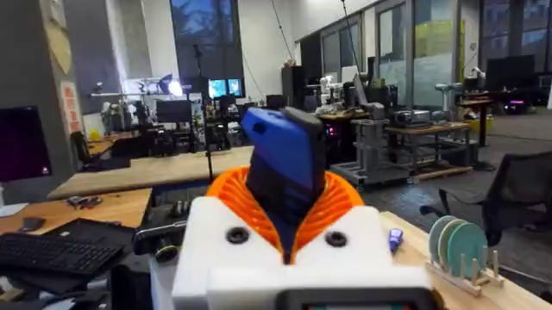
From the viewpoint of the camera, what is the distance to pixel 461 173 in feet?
14.70

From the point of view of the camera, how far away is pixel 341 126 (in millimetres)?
4868

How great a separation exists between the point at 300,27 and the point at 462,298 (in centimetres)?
736.5

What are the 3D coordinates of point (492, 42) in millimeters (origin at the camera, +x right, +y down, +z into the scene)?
(4110, -2104, 6100)

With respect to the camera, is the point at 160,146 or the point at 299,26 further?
the point at 299,26

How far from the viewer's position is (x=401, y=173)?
4269mm

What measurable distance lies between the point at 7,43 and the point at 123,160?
50.64 inches

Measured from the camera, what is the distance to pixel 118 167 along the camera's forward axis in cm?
268.4

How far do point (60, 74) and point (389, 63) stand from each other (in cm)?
496.4

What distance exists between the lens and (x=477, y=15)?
603.7 cm

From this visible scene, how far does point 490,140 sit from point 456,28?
255.3cm

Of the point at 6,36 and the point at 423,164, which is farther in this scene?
the point at 423,164

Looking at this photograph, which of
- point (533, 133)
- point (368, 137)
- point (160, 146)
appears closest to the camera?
point (160, 146)

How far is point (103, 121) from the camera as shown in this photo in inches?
221.59

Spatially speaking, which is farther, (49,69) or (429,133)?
(429,133)

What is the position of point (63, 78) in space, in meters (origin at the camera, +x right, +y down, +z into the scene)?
(-2.050, -0.685, 2.982)

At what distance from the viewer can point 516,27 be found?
583.1 centimetres

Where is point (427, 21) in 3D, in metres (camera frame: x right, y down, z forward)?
(2.392, -2.098, 5.111)

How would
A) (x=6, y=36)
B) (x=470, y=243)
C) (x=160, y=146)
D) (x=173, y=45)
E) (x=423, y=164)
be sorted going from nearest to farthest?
1. (x=470, y=243)
2. (x=6, y=36)
3. (x=160, y=146)
4. (x=423, y=164)
5. (x=173, y=45)

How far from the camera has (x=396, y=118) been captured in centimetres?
429.0

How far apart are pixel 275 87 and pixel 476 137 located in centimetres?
426.2

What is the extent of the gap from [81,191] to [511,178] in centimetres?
242.8

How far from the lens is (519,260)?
7.367 ft
